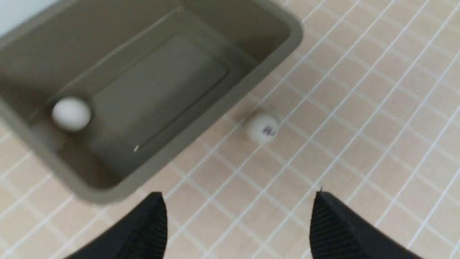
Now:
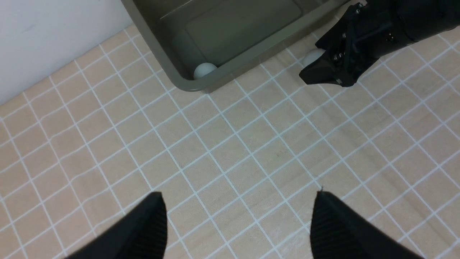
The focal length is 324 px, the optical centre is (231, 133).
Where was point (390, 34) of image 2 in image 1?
moved
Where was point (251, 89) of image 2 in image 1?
[189, 168]
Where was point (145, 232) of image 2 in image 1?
on the gripper
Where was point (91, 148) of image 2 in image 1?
out of view
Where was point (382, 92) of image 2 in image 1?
[339, 143]
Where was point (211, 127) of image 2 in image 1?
hidden
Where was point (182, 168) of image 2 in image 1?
out of view
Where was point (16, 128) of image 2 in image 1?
out of view
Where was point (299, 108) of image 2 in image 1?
[253, 182]
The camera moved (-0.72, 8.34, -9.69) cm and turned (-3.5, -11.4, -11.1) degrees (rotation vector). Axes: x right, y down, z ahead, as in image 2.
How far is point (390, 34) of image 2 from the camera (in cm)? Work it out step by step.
Same point in image 1: it moved, so can't triangulate
Depth ≈ 35.4 cm
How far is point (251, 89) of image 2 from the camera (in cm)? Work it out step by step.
Same point in image 1: (189, 168)
Lens distortion: small
With the camera's turn undone = (189, 168) rotated by (3.5, 11.4, 11.1) degrees = (249, 146)
Shift in y = 146 - 89 = 57 px
Pixels from centre = 146 - 133 = 13 px
Depth = (focal length · move down - pixels from centre · move ahead) / shift = (324 · 8.34 - 13 · (-9.69)) / 57 = (2702.16 - (-125.97)) / 57 = 2828.13 / 57 = 49.6 cm
